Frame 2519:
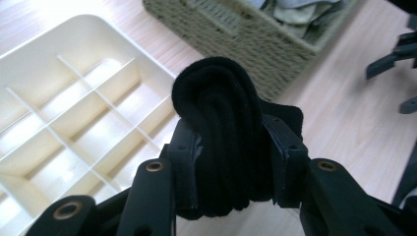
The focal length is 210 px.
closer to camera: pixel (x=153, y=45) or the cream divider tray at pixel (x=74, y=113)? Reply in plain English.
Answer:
The cream divider tray at pixel (x=74, y=113) is closest.
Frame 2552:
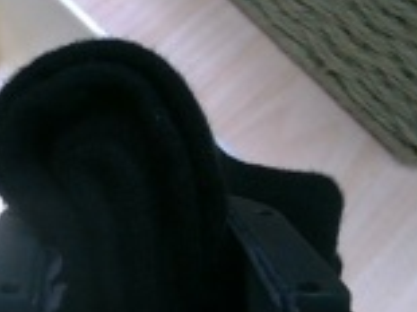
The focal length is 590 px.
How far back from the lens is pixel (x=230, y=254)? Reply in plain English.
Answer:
Roughly 0.091 meters.
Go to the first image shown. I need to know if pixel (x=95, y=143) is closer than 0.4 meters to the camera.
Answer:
yes
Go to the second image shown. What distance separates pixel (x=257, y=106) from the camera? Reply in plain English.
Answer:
Depth: 0.264 meters.
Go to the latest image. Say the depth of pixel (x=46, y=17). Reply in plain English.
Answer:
0.178 meters from the camera.
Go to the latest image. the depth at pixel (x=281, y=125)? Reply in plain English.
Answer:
I'd estimate 0.265 meters.
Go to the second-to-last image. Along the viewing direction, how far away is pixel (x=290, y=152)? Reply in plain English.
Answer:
I'd say 0.073 meters.
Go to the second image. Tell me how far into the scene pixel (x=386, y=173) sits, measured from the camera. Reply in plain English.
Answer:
Looks like 0.274 meters.
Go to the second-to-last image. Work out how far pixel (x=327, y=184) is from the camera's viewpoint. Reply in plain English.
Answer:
Around 0.061 meters.
